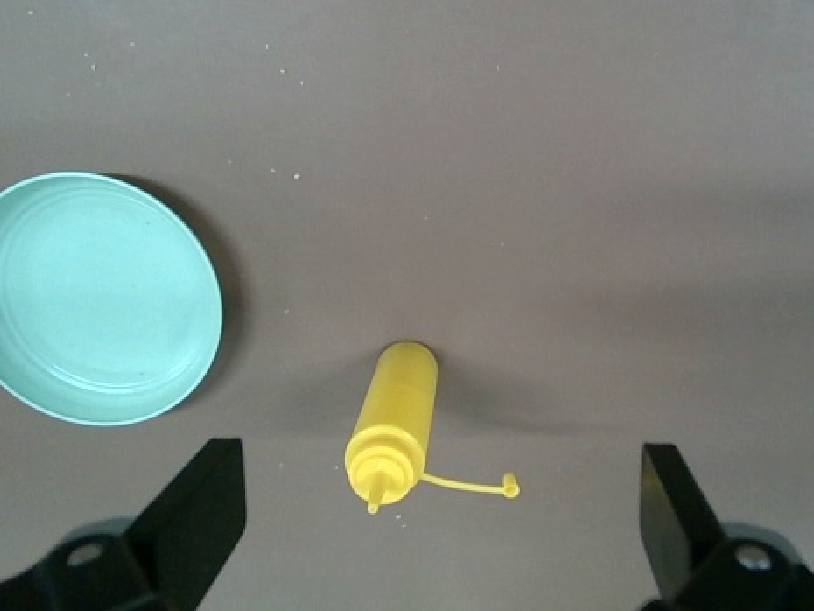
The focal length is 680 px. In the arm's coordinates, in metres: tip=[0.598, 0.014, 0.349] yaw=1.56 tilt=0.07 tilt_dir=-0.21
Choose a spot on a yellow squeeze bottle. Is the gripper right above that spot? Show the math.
Yellow squeeze bottle: at (387, 452)
Where the gripper would land: (480, 206)
Error right in the picture ≈ -0.050 m
Error up in the picture ≈ -0.108 m
Picture right, in the arm's axes = (cos(yaw), sin(yaw)) = (cos(1.56), sin(1.56)) = (0.011, 1.000)
Picture up, in the arm's axes = (-sin(yaw), cos(yaw)) = (-1.000, 0.011)
Move = error right × picture right + error up × picture up = -0.050 × (0.011, 1.000) + (-0.108) × (-1.000, 0.011) = (0.107, -0.051) m
Goal = tip + move = (0.598, 0.014) + (0.107, -0.051) = (0.705, -0.037) m
Length of the move = √(0.107² + (-0.051)²) = 0.119 m
Lined up (within 0.02 m)? 0.119 ≥ 0.02, so no
